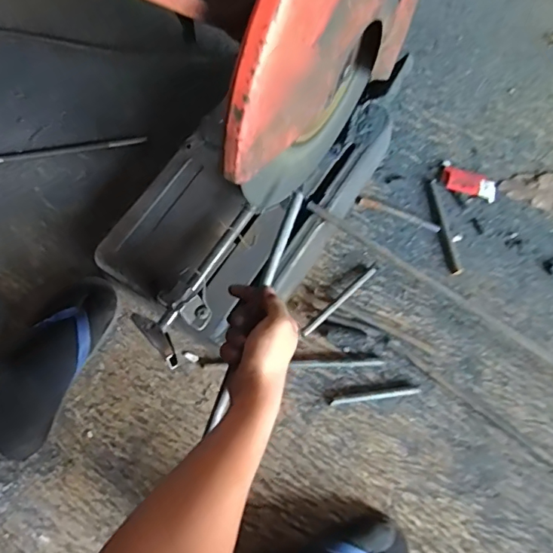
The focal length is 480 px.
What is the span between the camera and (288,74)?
35.8 cm

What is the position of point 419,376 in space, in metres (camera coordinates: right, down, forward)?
(0.199, 0.139, 0.675)

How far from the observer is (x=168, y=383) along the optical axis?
0.688 metres

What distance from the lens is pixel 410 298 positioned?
28.27 inches

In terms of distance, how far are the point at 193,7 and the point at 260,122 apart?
0.093m

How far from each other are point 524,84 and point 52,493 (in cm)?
98.8

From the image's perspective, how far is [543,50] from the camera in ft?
2.872

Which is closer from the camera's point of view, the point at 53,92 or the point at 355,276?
the point at 355,276

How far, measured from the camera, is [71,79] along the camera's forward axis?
853mm

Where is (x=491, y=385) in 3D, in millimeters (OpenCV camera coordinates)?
(299, 151, 671)

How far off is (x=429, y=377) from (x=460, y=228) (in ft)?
0.795

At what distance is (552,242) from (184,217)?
0.560 m

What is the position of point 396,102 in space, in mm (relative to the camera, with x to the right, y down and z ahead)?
(208, -300, 836)

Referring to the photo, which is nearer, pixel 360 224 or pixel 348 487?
pixel 348 487

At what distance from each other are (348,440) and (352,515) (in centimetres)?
9.1

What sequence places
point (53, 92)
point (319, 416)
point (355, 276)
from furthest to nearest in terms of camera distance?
point (53, 92), point (355, 276), point (319, 416)

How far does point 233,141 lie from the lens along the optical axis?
363 millimetres

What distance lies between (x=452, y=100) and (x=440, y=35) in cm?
14.5

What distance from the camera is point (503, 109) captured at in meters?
0.832

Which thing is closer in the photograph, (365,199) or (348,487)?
(348,487)

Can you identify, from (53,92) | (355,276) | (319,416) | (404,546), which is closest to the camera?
(404,546)

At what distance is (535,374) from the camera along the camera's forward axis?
675mm

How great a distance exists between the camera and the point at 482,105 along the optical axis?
2.746 ft
